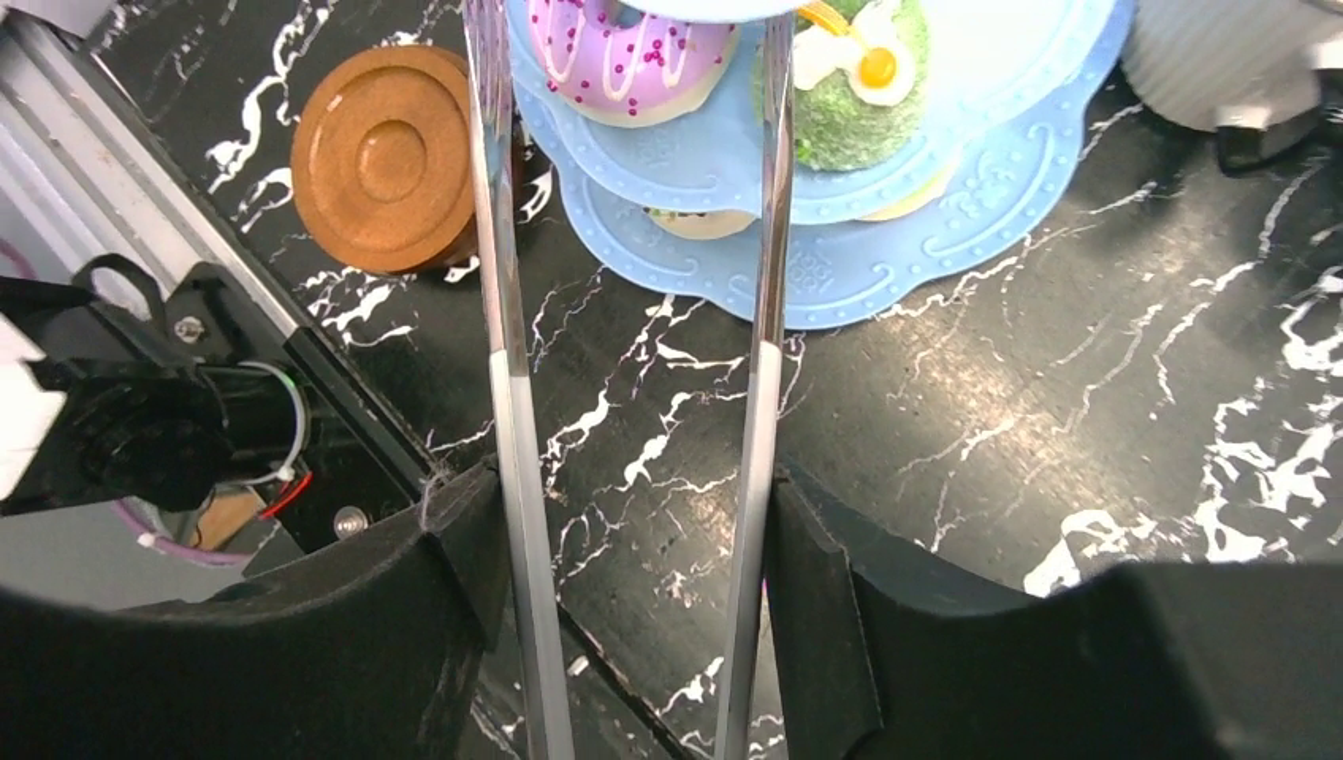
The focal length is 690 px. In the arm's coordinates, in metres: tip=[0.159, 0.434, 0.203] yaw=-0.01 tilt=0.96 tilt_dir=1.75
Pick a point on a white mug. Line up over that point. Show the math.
White mug: pixel (1232, 62)
Going straight down, the gripper lands at: (750, 446)
Offset right in the picture ≈ 0.176 m
Offset up in the picture ≈ 0.132 m
Picture right, in the arm's axes = (cos(yaw), sin(yaw)) = (cos(-0.01), sin(-0.01)) = (1.000, -0.010)
Picture up, in the arm's axes = (-sin(yaw), cos(yaw)) = (0.010, 1.000)
Move = offset right × picture right + offset up × picture up = 0.176 × (1.000, -0.010) + 0.132 × (0.010, 1.000) = (0.177, 0.130) m
Target = tip + move = (0.159, 0.434) + (0.177, 0.130) = (0.336, 0.564) m
Distance to move = √(0.177² + 0.130²) = 0.220 m
Already lined up (within 0.02 m)? 0.220 ≥ 0.02, so no
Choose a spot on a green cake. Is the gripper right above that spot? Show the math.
Green cake: pixel (851, 133)
Going straight down, the gripper lands at: (750, 446)
Offset right in the picture ≈ 0.048 m
Offset up in the picture ≈ 0.094 m
Picture right, in the arm's axes = (cos(yaw), sin(yaw)) = (cos(-0.01), sin(-0.01)) = (1.000, -0.010)
Picture up, in the arm's axes = (-sin(yaw), cos(yaw)) = (0.010, 1.000)
Move = offset right × picture right + offset up × picture up = 0.048 × (1.000, -0.010) + 0.094 × (0.010, 1.000) = (0.049, 0.094) m
Target = tip + move = (0.159, 0.434) + (0.049, 0.094) = (0.208, 0.528) m
Distance to move = √(0.049² + 0.094²) = 0.106 m
Lined up (within 0.02 m)? 0.106 ≥ 0.02, so no
